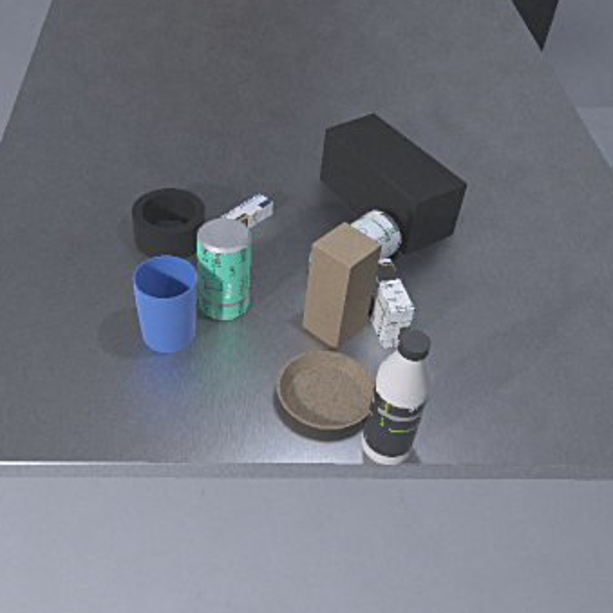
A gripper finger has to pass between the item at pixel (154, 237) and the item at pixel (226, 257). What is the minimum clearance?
7.3 centimetres
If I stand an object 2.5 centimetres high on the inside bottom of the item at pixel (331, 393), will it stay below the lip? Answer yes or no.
no
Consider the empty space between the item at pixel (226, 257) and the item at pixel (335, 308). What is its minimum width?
7.7 centimetres
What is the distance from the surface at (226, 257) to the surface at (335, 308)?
14.4 centimetres
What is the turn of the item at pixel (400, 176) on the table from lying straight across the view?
55 deg
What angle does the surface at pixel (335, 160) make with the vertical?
0 deg
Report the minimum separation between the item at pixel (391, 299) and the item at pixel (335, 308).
1.1 centimetres
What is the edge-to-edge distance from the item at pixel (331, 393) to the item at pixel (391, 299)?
5.6 centimetres
